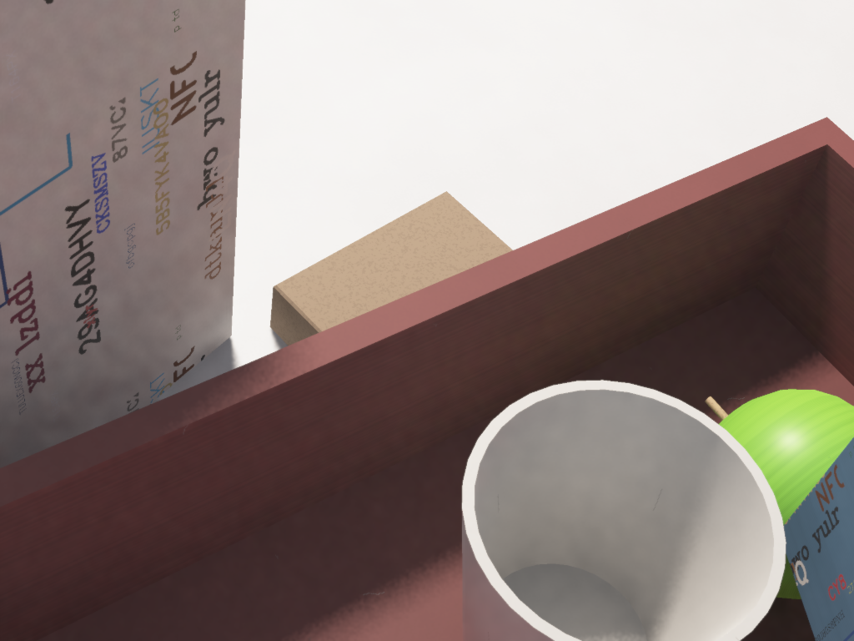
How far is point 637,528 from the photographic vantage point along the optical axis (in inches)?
15.03

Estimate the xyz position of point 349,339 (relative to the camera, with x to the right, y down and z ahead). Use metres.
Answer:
(-0.021, 0.005, 0.357)

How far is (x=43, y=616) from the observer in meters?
0.360

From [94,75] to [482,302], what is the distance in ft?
0.414

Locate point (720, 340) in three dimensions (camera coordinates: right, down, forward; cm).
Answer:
(10.4, 0.7, 47.2)

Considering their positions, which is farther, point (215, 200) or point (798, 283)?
point (798, 283)

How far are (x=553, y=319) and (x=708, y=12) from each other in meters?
0.251

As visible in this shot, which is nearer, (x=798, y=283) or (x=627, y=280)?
(x=627, y=280)

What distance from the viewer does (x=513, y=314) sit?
0.393 m

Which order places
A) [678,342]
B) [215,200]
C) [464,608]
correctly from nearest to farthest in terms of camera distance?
[464,608]
[215,200]
[678,342]

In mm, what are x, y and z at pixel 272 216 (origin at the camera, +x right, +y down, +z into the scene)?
(-56, -38, 484)

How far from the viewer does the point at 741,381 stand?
1.513 ft

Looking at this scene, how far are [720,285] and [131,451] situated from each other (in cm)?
23.1

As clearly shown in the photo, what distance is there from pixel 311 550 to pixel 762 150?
0.191m

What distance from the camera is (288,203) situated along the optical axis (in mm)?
489

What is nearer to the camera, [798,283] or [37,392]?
[37,392]

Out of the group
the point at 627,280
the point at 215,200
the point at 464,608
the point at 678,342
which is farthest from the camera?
the point at 678,342

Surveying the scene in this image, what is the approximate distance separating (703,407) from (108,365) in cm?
19.8

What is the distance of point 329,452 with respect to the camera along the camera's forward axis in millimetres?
388

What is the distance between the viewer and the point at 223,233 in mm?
401

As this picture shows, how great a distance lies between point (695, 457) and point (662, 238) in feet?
0.278

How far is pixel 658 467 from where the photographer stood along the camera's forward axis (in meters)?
0.366

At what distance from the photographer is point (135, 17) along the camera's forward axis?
307 mm
